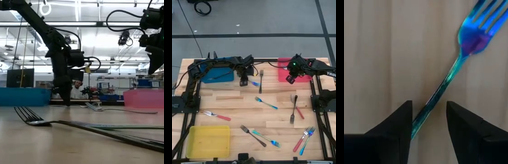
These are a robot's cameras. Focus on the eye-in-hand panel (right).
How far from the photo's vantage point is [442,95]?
4.48 inches

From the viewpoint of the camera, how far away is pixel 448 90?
0.374 ft

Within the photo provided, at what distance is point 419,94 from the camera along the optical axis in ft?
0.37

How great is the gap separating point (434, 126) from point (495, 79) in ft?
0.20

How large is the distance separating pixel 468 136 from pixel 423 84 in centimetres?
5.2

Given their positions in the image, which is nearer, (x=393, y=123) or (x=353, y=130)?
(x=393, y=123)

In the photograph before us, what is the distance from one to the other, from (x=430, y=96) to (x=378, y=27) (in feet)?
0.21

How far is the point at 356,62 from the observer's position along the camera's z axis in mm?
107

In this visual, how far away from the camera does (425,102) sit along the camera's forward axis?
11.3 cm

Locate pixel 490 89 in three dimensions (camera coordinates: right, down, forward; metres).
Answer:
(0.050, 0.006, 0.117)

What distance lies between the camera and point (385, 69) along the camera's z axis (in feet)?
0.36

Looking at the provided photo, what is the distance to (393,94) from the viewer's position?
11.1 centimetres

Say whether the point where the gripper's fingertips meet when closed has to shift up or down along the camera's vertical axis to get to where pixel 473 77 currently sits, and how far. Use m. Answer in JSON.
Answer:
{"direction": "up", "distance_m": 0.024}

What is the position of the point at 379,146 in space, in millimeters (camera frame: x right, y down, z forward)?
(-11, 16, 35)

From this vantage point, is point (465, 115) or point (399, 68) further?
point (399, 68)

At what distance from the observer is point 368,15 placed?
10.5cm

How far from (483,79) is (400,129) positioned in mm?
79

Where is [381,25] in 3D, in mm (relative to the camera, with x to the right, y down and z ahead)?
(-33, -41, 106)

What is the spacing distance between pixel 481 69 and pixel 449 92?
0.03 metres

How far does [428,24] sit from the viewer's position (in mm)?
109

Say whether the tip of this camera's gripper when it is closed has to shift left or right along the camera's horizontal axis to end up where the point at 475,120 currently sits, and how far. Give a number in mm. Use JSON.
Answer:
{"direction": "right", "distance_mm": 20}

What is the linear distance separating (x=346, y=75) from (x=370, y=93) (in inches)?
0.89

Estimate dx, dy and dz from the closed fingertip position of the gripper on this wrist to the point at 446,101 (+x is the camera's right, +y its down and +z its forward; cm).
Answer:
(1.1, -0.5, 0.5)

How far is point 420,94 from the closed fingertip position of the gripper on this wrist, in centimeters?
1.4
